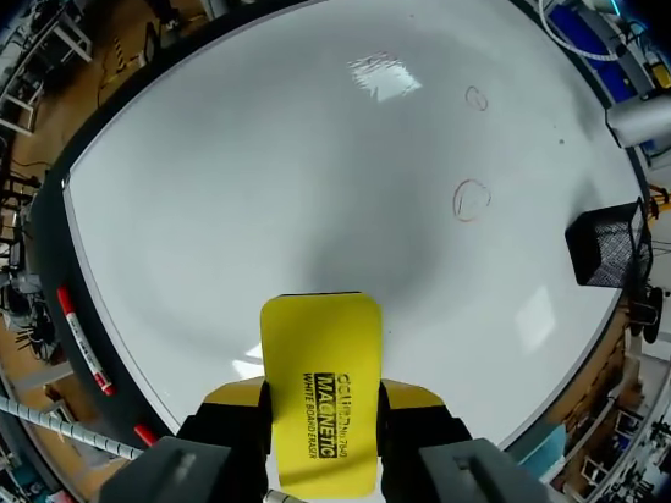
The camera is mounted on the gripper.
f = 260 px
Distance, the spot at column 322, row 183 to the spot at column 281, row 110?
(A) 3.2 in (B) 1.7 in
A
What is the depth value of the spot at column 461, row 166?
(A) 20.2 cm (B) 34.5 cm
A
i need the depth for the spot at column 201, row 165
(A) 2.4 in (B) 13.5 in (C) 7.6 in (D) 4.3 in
C
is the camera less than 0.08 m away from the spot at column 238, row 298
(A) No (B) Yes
A
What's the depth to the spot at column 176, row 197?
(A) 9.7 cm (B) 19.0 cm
B
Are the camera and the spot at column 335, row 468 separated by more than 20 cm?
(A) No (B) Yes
A
